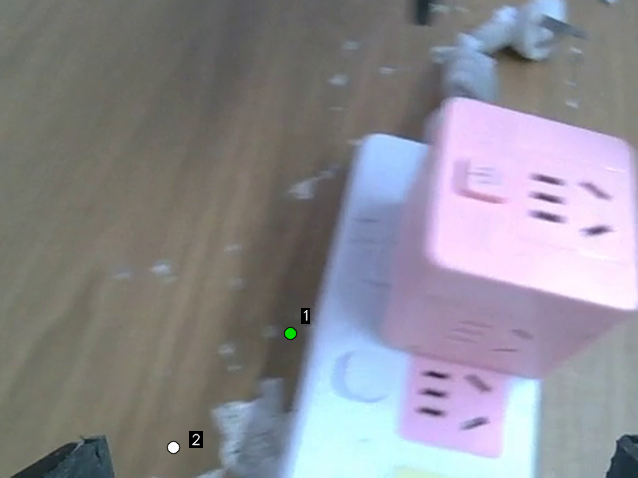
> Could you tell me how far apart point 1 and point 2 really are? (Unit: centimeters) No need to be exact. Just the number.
6
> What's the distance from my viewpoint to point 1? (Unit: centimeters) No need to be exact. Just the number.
24
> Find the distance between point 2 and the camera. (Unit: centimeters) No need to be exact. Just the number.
21
